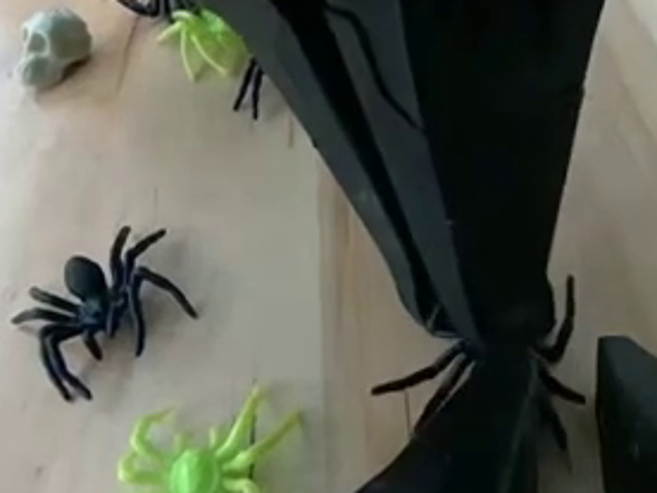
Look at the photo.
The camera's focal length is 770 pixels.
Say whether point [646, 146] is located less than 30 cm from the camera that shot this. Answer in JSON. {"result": true}
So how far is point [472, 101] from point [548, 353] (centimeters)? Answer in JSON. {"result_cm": 4.2}
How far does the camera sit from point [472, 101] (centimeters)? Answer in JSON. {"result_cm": 9.2}
